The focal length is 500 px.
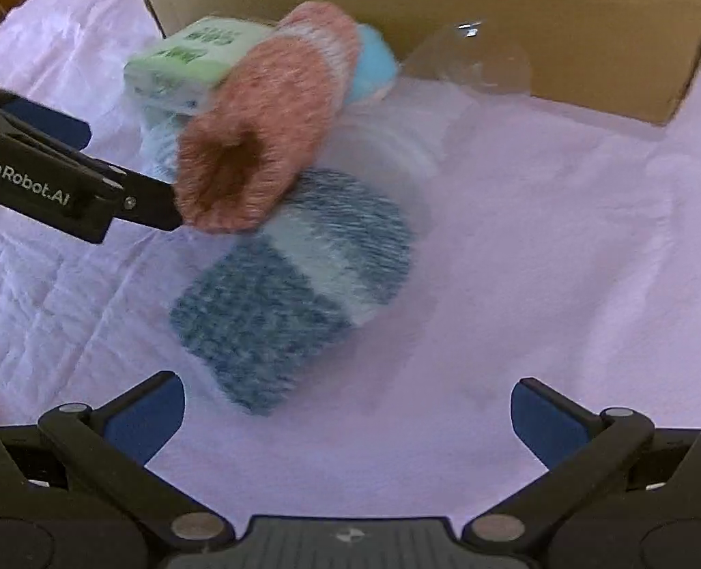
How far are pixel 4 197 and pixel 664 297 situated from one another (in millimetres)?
226

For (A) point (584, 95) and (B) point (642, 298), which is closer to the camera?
(B) point (642, 298)

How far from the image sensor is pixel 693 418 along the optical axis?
145 mm

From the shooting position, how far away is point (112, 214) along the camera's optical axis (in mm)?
139

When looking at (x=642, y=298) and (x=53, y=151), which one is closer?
(x=53, y=151)

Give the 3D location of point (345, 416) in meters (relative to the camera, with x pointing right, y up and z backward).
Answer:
(-0.002, -0.045, -0.169)

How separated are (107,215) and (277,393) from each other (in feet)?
0.25

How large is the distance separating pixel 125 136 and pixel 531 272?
22.3 cm

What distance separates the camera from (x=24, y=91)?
30.8 centimetres

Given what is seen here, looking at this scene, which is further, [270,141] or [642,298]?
[642,298]

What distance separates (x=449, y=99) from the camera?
228 millimetres

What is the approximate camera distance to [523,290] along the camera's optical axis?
0.18 meters

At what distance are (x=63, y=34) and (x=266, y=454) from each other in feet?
1.25

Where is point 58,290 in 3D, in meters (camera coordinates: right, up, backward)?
(-0.139, -0.004, -0.214)

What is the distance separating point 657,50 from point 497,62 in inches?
2.97

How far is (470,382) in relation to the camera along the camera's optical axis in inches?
6.60

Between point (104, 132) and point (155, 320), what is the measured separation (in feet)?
0.45

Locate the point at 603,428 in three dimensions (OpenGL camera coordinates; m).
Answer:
(0.050, -0.029, -0.088)

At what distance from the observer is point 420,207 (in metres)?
0.16

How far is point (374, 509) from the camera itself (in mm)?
153

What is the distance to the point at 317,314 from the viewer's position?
0.492 ft

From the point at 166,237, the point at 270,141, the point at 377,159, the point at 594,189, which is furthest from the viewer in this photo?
the point at 166,237

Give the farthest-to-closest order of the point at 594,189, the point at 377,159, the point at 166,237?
the point at 166,237, the point at 594,189, the point at 377,159
